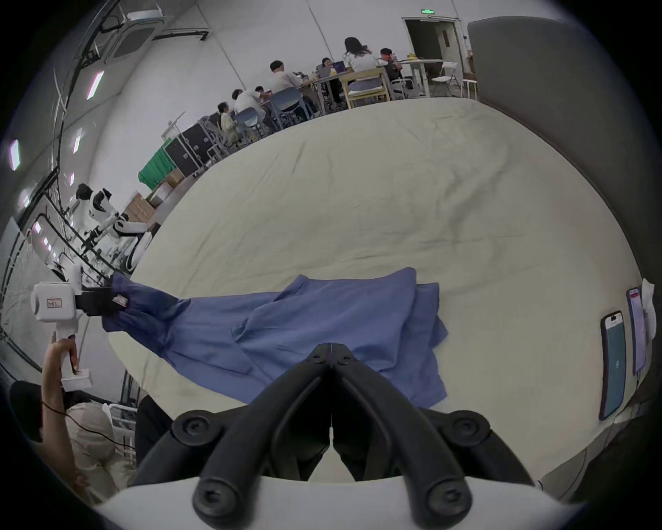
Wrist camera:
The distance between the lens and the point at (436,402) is fifteen centimetres.
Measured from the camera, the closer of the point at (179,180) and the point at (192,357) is the point at (192,357).
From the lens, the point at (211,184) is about ninety-one centimetres away.
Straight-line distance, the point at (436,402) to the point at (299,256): twenty-nine centimetres.
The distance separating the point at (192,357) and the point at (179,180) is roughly eight hundred twenty-six centimetres.
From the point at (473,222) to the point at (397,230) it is thirteen centimetres.
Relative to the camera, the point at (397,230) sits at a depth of thirty centimetres.
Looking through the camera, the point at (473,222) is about twenty-six centimetres away.
